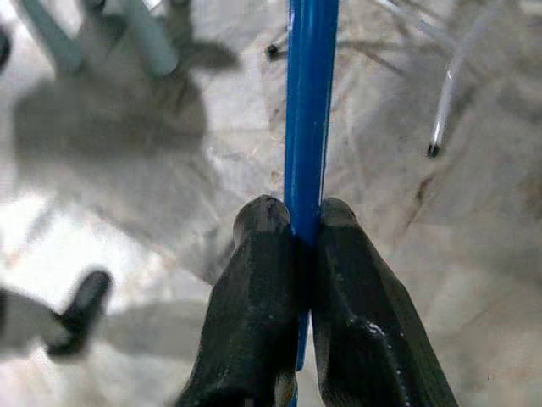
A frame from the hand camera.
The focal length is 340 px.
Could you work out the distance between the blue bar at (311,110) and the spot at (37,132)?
about 101.8 cm
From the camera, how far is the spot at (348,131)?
about 85.9 cm
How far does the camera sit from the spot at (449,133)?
about 86.3 cm
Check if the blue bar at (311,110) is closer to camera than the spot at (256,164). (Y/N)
Y
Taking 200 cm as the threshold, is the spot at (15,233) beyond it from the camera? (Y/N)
N
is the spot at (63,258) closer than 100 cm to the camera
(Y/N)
Y
